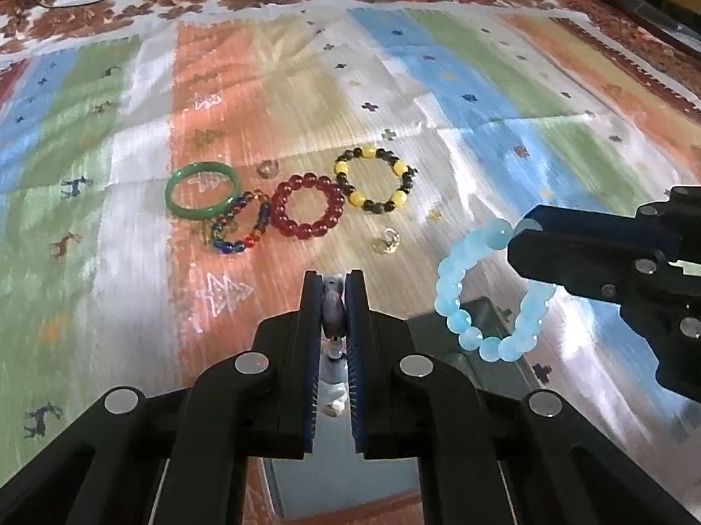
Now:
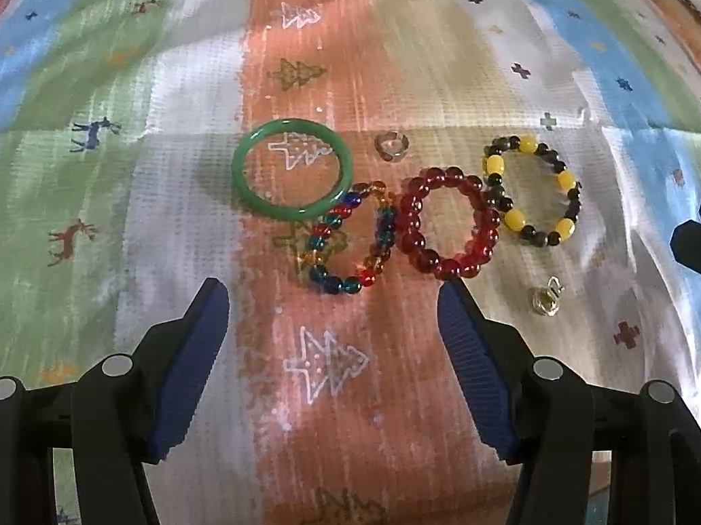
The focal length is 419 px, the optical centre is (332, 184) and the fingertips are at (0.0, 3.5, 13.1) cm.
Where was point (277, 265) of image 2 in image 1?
[193, 242]
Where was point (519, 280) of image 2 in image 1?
[362, 235]
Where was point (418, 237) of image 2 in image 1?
[284, 217]
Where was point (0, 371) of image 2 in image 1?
[13, 331]
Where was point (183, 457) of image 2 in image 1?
[132, 354]
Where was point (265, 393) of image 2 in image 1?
[185, 309]
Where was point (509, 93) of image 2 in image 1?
[356, 123]
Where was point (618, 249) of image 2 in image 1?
[454, 207]
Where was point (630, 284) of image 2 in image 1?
[467, 229]
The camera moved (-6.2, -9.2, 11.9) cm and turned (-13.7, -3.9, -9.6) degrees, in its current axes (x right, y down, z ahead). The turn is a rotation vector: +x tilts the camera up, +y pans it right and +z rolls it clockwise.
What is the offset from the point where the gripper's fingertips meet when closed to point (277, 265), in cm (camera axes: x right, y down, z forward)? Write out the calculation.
In image 1: (193, 242)
Lens distortion: small
Corrected for the turn = (193, 242) rotated by (13.7, 3.9, 9.6) degrees = (225, 120)
Shift in y = 120 - 265 = -145 px
Pixels from centre = 120 - 184 = -64 px
Depth = (focal length × move down - pixels from centre × move ahead) / shift = (419 × (-9.2) - (-64) × 11.9) / (-145) = (-3854.8 - (-761.6)) / (-145) = -3093.2 / (-145) = 21.3 cm
Right of the camera = (x - centre x) × depth / focal length = (277 - 332) × 21.3 / 419 = -2.8 cm
Down from the camera = (y - centre y) × depth / focal length = (265 - 184) × 21.3 / 419 = 4.1 cm
From the fingertips = (right, down, depth) - fingertips = (-2.8, 4.1, 21.3) - (0.0, 3.5, 13.1) = (-2.8, 0.6, 8.2) cm
Would the fingertips close on that exact spot? no
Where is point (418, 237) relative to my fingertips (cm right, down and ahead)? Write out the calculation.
In image 1: (284, 217)
Lens distortion: small
Corrected for the turn = (284, 217) rotated by (13.7, 3.9, 9.6) degrees = (316, 111)
Shift in y = 111 - 237 = -126 px
Pixels from centre = 111 - 184 = -73 px
Depth = (focal length × move down - pixels from centre × move ahead) / shift = (419 × (-9.2) - (-73) × 11.9) / (-126) = (-3854.8 - (-868.7)) / (-126) = -2986.1 / (-126) = 23.7 cm
Right of the camera ≈ 5.0 cm
Down from the camera ≈ 3.1 cm
From the fingertips = (right, down, depth) - fingertips = (5.0, 3.1, 23.7) - (0.0, 3.5, 13.1) = (5.0, -0.4, 10.6) cm
Would the fingertips close on that exact spot? no
